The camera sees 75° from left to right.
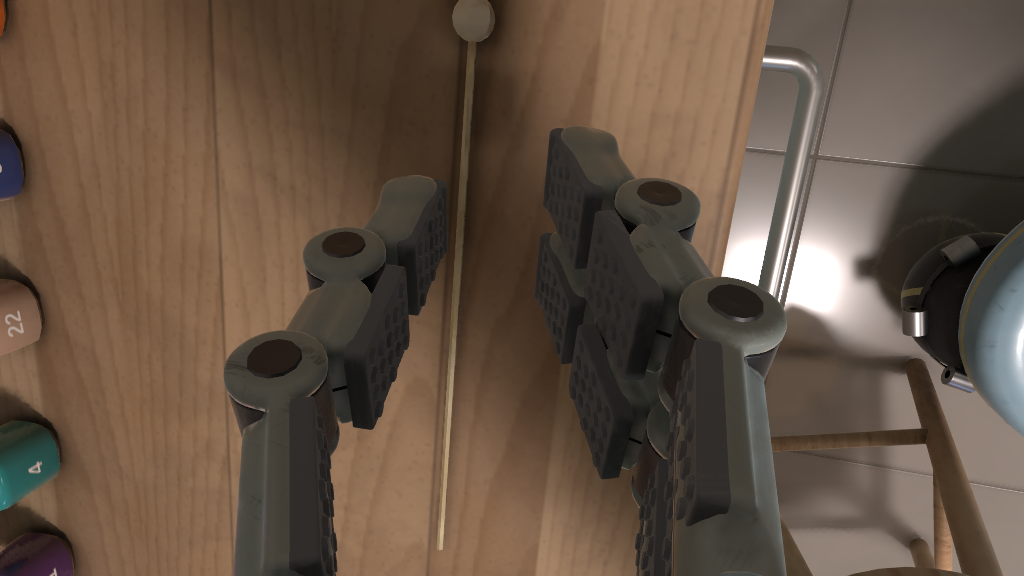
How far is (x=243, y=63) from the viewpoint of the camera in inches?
9.20

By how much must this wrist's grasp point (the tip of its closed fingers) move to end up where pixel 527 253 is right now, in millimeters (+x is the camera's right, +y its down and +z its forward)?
(9, 0, 88)

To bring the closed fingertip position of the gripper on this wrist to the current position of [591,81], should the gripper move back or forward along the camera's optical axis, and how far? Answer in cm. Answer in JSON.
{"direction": "forward", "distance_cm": 6.8}

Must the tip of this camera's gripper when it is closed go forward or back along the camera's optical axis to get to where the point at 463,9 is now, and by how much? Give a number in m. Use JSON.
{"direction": "forward", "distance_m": 0.059}

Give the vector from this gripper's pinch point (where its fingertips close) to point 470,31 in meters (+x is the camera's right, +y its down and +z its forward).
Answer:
(-0.009, -0.068, 0.061)

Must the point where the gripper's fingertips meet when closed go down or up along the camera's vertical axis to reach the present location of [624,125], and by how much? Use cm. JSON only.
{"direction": "up", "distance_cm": 4.1}

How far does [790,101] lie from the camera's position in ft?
2.999

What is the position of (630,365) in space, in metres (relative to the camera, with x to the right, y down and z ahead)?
(0.019, 0.012, 0.104)

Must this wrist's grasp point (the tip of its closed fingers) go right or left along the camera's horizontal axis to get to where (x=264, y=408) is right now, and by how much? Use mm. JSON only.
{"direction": "left", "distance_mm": 31}

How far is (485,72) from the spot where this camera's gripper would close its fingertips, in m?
0.094

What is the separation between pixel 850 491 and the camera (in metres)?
1.053

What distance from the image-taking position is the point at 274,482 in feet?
0.274

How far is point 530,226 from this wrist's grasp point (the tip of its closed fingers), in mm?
86

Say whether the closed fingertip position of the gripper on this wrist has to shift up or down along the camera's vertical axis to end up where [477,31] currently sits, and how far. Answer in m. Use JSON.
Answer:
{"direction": "up", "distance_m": 0.068}

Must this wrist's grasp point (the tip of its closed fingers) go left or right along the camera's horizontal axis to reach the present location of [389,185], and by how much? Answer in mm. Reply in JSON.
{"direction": "left", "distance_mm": 22}

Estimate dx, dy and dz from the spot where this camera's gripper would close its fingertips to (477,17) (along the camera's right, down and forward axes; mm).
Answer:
(-7, -71, 59)

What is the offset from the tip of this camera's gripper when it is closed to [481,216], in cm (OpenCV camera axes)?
(-0.7, -1.3, 8.7)
